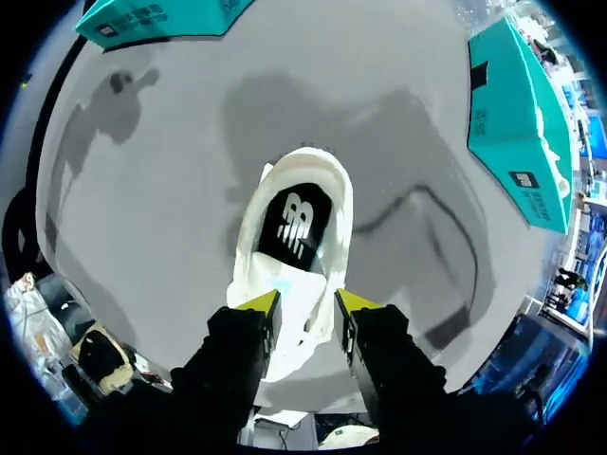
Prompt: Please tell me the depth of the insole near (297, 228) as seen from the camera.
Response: Maybe 0.186 m.

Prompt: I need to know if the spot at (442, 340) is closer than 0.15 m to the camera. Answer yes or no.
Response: no

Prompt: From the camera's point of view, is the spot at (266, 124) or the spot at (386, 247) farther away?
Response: The spot at (386, 247), by depth.

